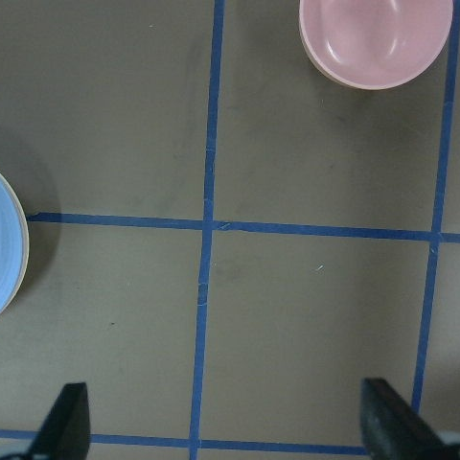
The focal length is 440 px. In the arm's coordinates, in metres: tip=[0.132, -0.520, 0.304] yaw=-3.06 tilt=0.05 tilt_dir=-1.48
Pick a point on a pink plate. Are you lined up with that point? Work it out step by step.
Pink plate: pixel (364, 43)
Where the gripper would land: (202, 273)
Error right in the image ~ 0.165 m
Error up in the image ~ 0.229 m
Image right, in the arm's axes = (cos(yaw), sin(yaw)) = (cos(-3.06), sin(-3.06)) = (-0.997, -0.082)
Image up, in the arm's axes = (-sin(yaw), cos(yaw)) = (0.082, -0.997)
Move = error right * image right + error up * image up = 0.165 * (-0.997, -0.082) + 0.229 * (0.082, -0.997) = (-0.146, -0.242) m
Target = tip + move = (0.132, -0.520) + (-0.146, -0.242) = (-0.014, -0.762) m
Length of the move = sqrt((-0.146)**2 + (-0.242)**2) = 0.283 m
Lined up (within 0.02 m)? 0.283 >= 0.02, so no
